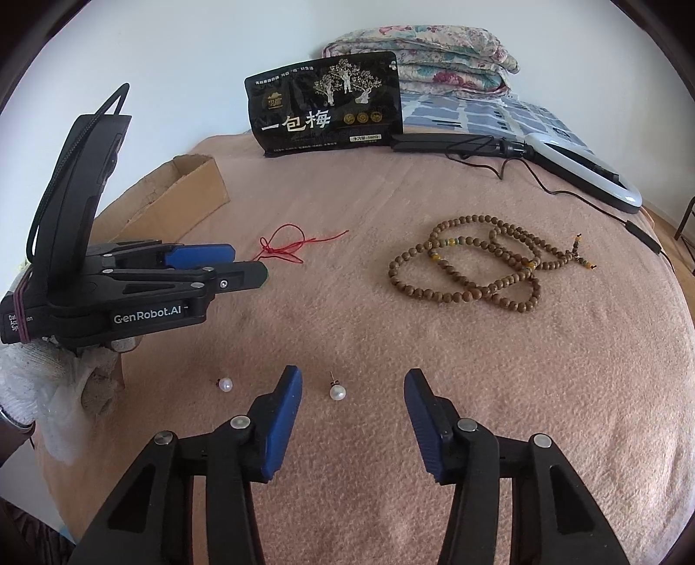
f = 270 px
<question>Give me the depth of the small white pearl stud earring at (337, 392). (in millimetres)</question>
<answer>Close to 135 mm.</answer>
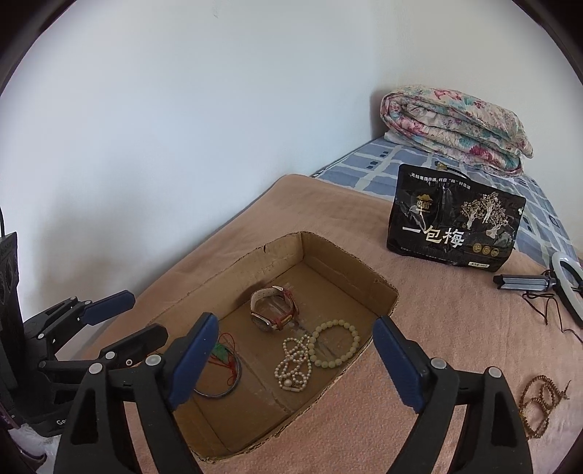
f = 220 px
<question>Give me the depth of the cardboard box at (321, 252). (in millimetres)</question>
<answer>Close to 303 mm.</answer>
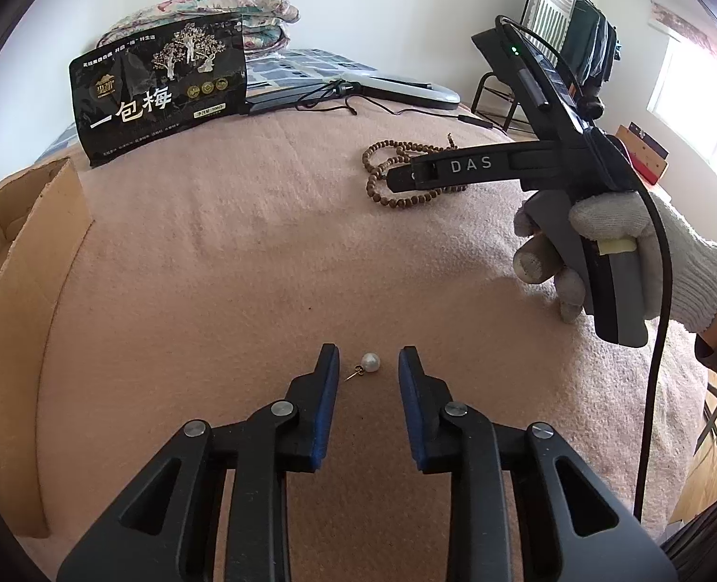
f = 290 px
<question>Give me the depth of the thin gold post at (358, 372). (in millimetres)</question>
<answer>Close to 129 mm.</answer>
